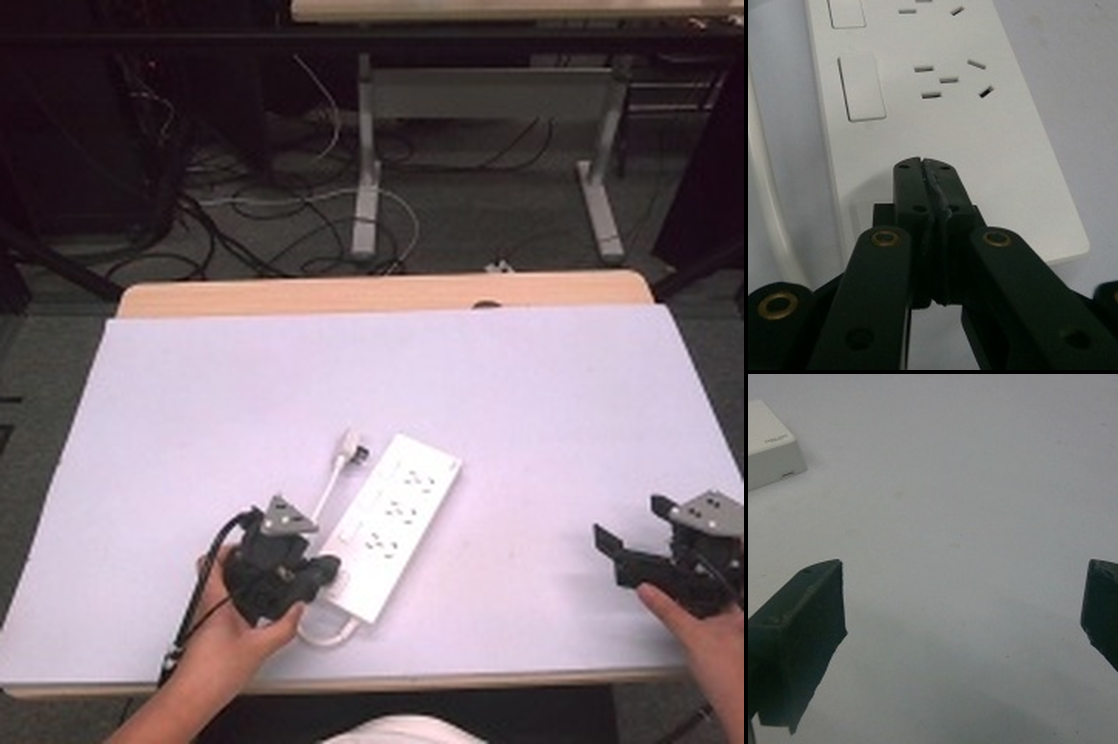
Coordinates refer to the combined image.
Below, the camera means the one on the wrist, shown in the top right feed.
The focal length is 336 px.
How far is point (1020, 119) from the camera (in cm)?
12.7
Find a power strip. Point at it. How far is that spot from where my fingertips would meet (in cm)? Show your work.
Where the fingertips would meet: pixel (929, 191), depth ~ 11.2 cm
Power strip: pixel (1003, 154), depth ~ 12.0 cm
Ahead = object depth - fingertip depth = 12.0 - 11.2 = 0.8 cm
Right of the fingertips ~ 2.8 cm
Down from the fingertips ~ -1.3 cm
Distance = sqrt(ahead**2 + right**2 + down**2) = sqrt(0.8**2 + 2.8**2 + (-1.3)**2) = 3.2 cm
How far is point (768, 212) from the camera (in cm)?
10.7
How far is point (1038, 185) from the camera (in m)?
0.118
